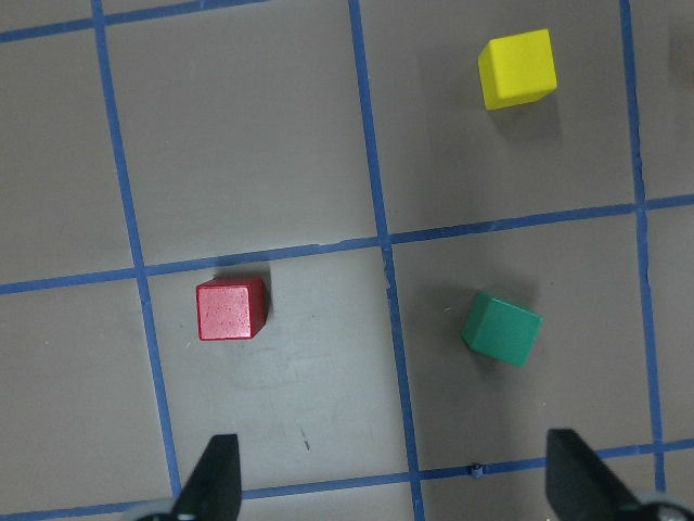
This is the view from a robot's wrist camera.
Q: Confirm or deny: the red block is wider than 10 cm.
A: no
Q: What's the range from the camera to the red block, in cm?
A: 43.6 cm
